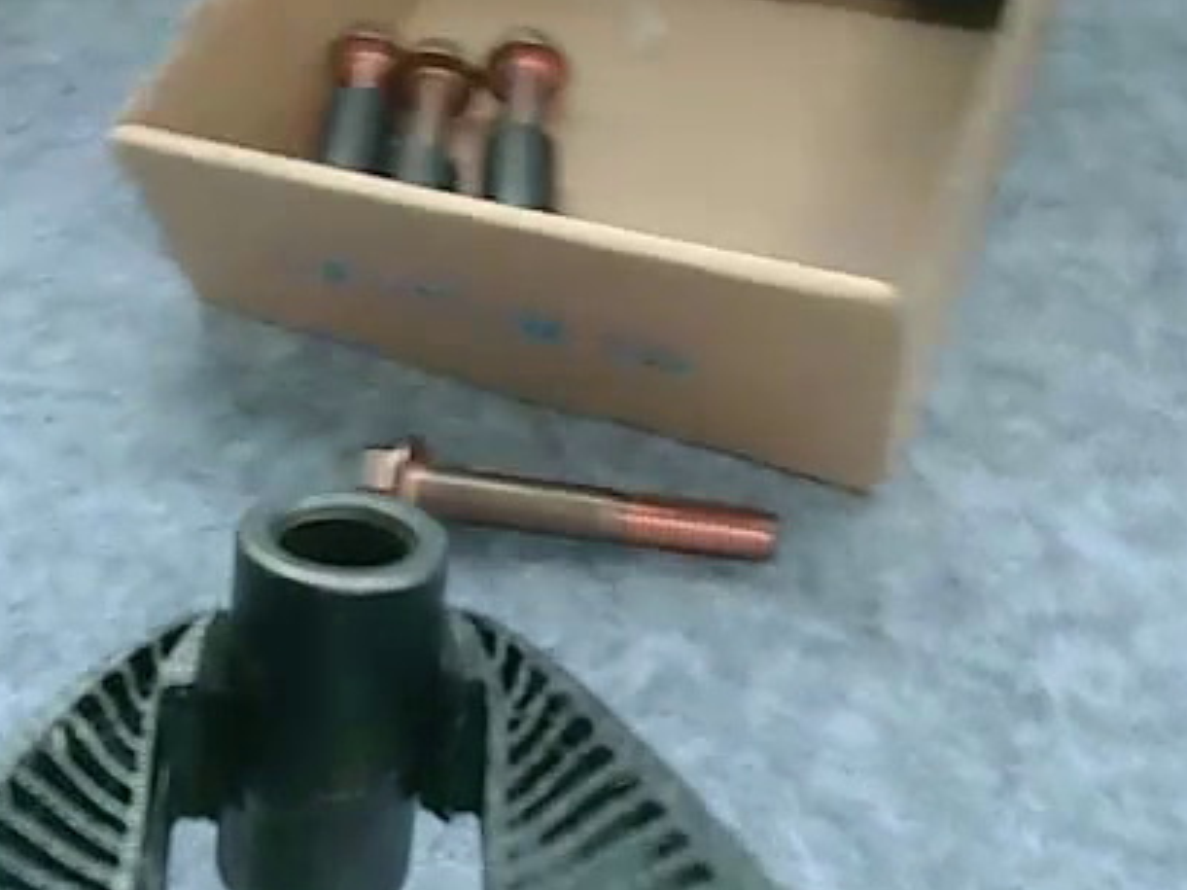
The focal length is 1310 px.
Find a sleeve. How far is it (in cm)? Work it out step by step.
Position in the image: (328, 786)
Edge pixels: (200, 725), (452, 693)
Span in the image = √((452 - 200)² + (725 - 693)²) = 254 px
True span ≈ 2.1 cm
Depth = focal length · true span / span in the image = 1310 · 2.1 / 254 = 10.8 cm
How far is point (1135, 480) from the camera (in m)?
0.225
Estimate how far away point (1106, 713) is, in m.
0.203
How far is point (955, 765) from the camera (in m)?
0.202
